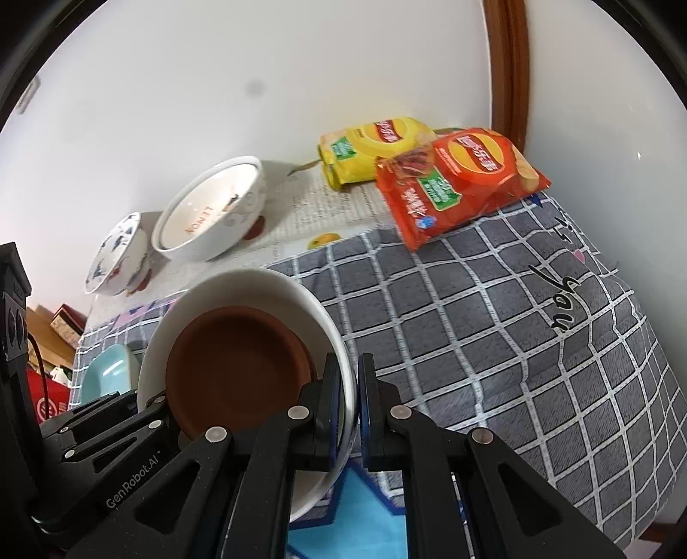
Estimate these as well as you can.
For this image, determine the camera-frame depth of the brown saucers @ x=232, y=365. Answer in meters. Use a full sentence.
The range from the camera to the brown saucers @ x=232, y=365 is 0.12 meters.
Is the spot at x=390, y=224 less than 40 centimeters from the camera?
Yes.
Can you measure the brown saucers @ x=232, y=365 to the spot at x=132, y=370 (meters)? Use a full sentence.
The distance from the brown saucers @ x=232, y=365 to the spot at x=132, y=370 is 0.25 meters.
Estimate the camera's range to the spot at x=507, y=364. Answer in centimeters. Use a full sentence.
The spot at x=507, y=364 appears at a camera distance of 17 centimeters.
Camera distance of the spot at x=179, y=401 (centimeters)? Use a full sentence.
From the lens, the spot at x=179, y=401 is about 10 centimeters away.
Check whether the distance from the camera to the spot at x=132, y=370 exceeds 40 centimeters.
No.
